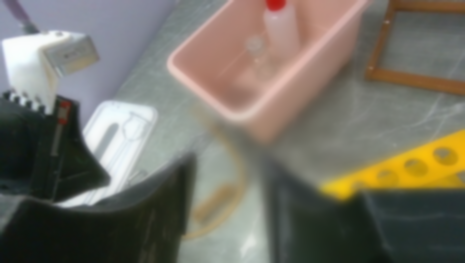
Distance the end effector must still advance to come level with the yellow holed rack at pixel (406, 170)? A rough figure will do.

About 55 mm.

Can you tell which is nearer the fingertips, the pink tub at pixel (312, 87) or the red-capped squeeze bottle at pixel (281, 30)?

The pink tub.

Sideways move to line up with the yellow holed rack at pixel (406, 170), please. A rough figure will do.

Right by 195 mm.

